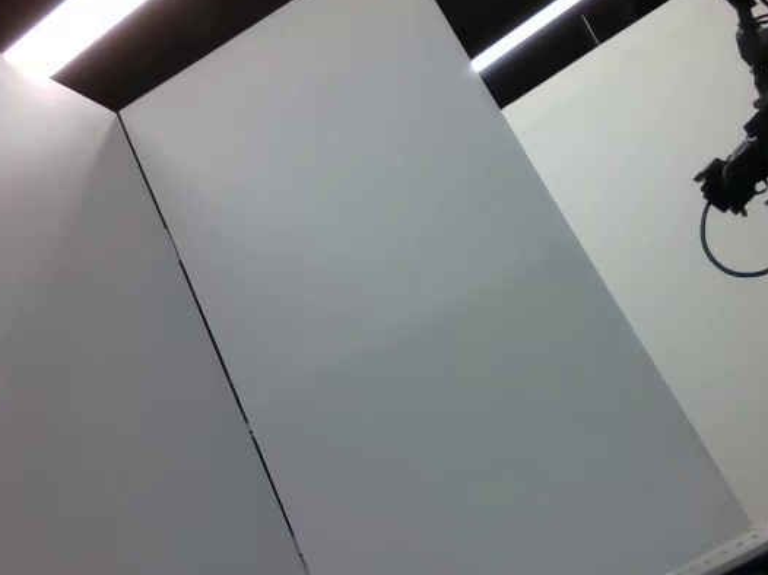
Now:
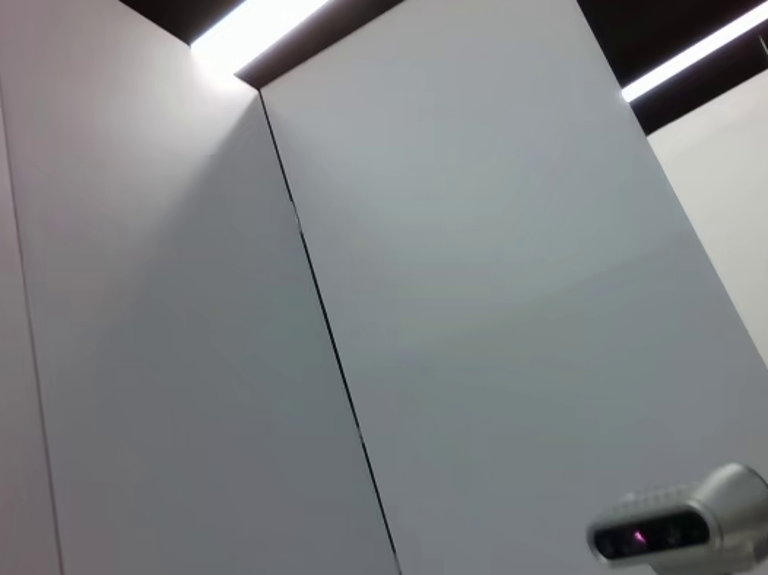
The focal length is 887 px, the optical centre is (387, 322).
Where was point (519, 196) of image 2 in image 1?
[406, 214]
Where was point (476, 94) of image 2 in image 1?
[353, 111]
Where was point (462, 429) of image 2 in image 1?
[372, 455]
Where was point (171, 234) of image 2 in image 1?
[48, 285]
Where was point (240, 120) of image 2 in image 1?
[102, 147]
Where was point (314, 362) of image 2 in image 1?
[212, 401]
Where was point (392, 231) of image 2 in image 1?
[278, 256]
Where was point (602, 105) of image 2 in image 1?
[480, 120]
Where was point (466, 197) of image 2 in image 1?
[353, 218]
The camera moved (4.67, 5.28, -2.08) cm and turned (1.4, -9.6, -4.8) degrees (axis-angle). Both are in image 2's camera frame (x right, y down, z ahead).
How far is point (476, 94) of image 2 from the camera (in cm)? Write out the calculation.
Same point in image 1: (353, 111)
Lens distortion: small
Without the rotation = (353, 111) rotated by (-1.4, 9.6, 4.8) degrees = (519, 136)
Shift in x = 519 - 476 = 43 px
Pixels from centre = 519 - 387 = 132 px
Depth = (focal length · move right - pixels from centre · move ahead) / shift = (887 · 4.67 - 132 · (-2.08)) / 43 = (4142.29 - (-274.56)) / 43 = 4416.85 / 43 = 102.7 cm
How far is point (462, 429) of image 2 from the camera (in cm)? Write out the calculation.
Same point in image 1: (372, 455)
Lens distortion: small
Without the rotation = (372, 455) rotated by (-1.4, 9.6, 4.8) degrees = (509, 483)
Shift in y = 483 - 429 = 54 px
Pixels from centre = 483 - 322 = 161 px
Depth = (focal length · move down - pixels from centre · move ahead) / shift = (887 · 5.28 - 161 · (-2.08)) / 54 = (4683.36 - (-334.88)) / 54 = 5018.24 / 54 = 92.9 cm
